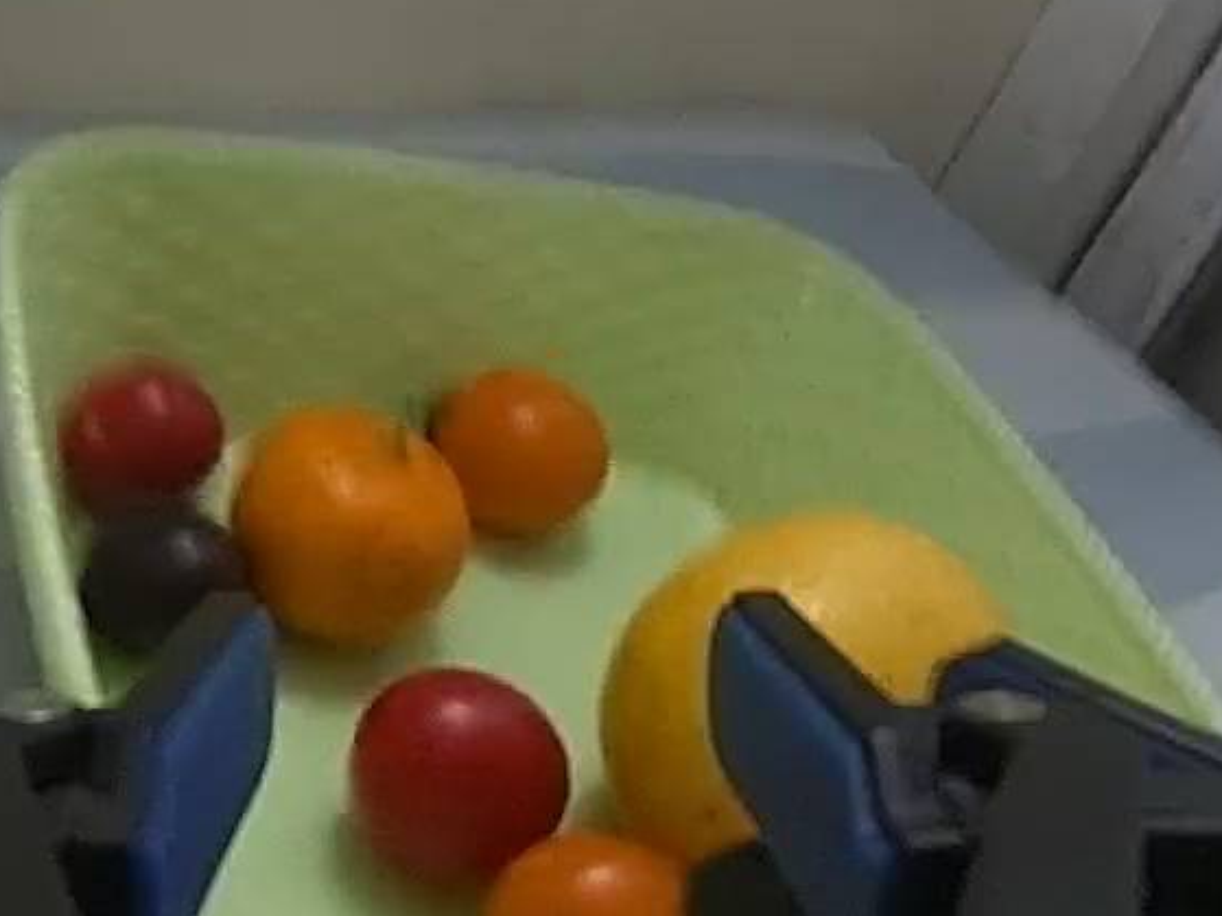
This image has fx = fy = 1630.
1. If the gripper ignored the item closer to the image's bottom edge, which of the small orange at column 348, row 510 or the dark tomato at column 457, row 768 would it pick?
the small orange
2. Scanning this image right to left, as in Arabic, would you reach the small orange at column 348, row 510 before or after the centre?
after
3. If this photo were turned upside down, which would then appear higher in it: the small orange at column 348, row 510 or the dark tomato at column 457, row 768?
the dark tomato
